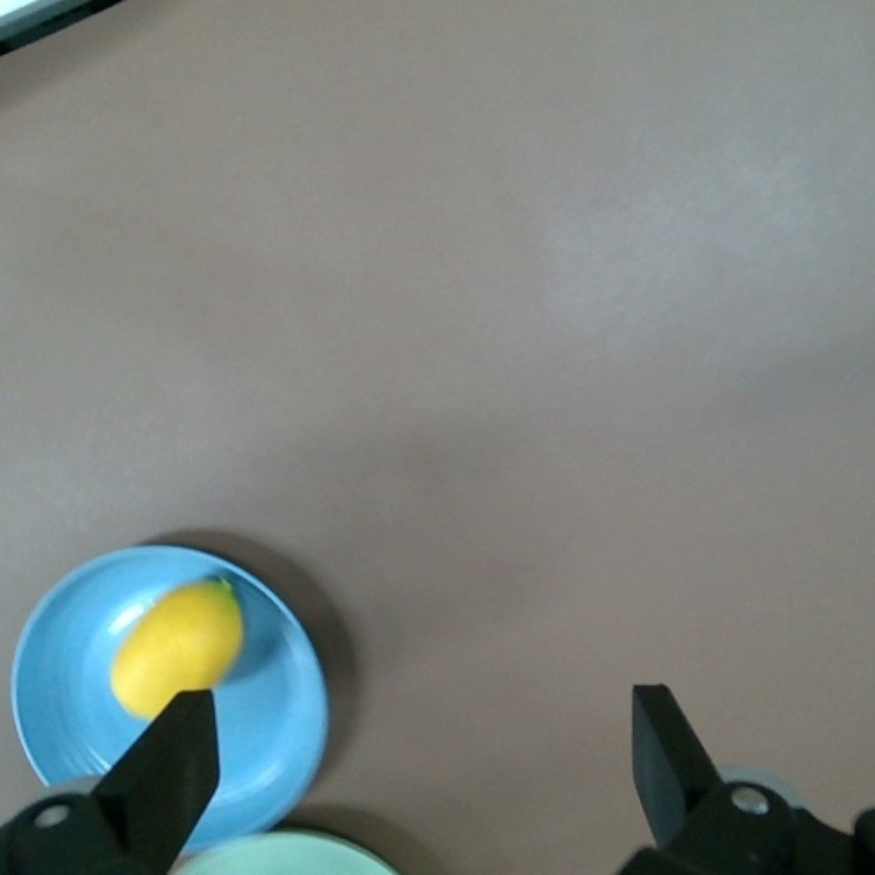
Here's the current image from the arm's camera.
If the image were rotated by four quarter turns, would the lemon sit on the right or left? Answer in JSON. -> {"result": "left"}
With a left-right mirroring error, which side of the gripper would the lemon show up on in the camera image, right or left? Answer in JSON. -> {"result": "right"}
